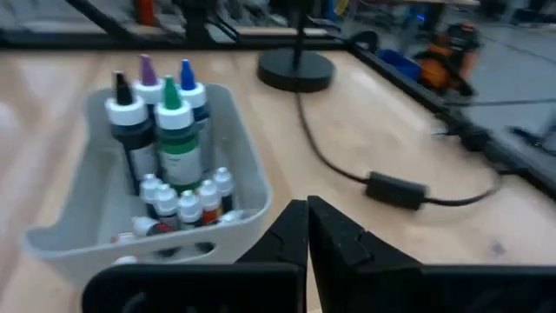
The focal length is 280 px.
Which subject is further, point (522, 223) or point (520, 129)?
point (520, 129)

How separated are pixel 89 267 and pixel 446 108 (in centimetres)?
49.2

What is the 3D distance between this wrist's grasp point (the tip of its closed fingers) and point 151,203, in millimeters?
178

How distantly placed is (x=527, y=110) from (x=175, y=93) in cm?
333.4

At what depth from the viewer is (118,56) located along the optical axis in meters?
0.540

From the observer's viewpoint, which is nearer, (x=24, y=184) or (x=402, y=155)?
(x=24, y=184)

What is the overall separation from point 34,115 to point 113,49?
244 millimetres

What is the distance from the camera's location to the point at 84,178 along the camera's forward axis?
0.231 m

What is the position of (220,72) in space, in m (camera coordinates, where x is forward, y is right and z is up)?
(0.530, -0.113, 0.160)

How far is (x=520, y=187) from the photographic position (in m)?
0.350

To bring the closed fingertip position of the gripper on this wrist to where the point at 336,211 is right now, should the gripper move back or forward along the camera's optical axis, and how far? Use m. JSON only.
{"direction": "back", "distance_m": 0.022}

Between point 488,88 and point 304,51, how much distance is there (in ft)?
9.829

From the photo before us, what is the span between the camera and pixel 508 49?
3.767 metres

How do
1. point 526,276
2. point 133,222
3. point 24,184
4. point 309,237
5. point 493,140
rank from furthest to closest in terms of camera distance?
point 493,140 → point 24,184 → point 133,222 → point 309,237 → point 526,276

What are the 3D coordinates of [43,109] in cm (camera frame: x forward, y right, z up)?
(38.2, -32.3, 6.7)

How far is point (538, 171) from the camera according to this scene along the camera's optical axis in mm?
339

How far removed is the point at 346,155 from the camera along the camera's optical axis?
1.203 ft

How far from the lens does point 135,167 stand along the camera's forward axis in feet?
0.831

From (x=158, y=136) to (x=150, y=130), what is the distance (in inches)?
0.57

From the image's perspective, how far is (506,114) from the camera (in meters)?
2.468

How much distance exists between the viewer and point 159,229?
0.221 meters

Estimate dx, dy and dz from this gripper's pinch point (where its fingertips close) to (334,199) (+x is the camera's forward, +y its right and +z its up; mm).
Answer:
(195, 48, -26)

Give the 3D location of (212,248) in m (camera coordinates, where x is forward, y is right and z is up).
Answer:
(0.183, -0.044, -0.059)

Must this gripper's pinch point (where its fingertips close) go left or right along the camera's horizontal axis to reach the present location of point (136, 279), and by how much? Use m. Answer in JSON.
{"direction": "left", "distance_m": 0.028}

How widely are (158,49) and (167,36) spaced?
0.042 metres

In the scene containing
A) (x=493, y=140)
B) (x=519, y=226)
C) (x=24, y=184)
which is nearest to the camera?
(x=24, y=184)
